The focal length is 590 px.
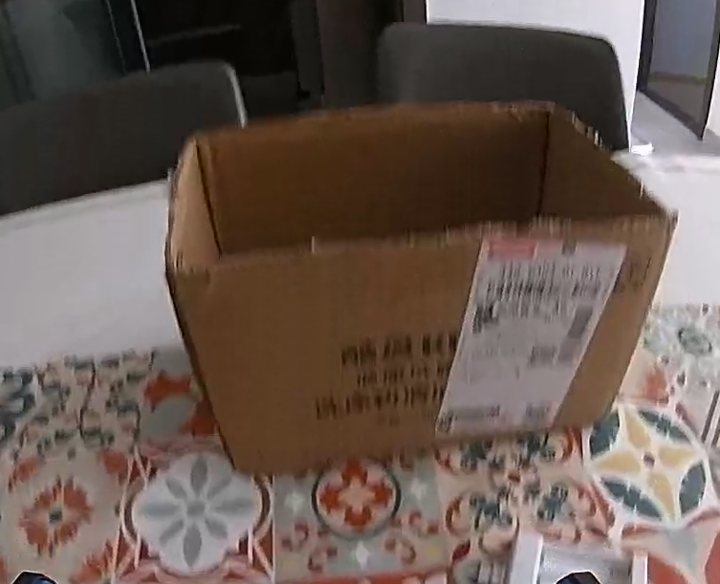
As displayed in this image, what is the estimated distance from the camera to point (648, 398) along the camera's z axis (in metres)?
0.364

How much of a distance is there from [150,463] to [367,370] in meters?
0.160

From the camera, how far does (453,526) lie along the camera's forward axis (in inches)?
11.64

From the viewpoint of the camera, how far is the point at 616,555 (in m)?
0.264

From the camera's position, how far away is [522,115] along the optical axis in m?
0.362

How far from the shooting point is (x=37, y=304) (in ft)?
1.595

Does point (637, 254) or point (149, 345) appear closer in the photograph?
point (637, 254)

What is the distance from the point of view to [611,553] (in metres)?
0.266

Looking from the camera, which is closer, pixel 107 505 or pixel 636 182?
pixel 636 182

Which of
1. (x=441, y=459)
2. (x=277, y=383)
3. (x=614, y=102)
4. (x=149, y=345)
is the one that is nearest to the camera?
(x=277, y=383)

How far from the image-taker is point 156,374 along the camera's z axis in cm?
40.2

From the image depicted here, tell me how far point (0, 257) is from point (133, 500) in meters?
0.407

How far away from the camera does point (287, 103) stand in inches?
110.72

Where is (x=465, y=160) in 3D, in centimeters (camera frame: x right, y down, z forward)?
(6.9, -8.8, 37.7)

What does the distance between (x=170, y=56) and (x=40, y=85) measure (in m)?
1.829

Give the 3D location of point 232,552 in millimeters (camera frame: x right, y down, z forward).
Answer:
(-68, 139, 287)

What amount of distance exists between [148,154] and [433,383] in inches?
21.23

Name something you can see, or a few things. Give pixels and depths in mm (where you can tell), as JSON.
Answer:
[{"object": "open cardboard box", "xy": [408, 279], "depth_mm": 248}, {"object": "white battery charger", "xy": [542, 575]}]
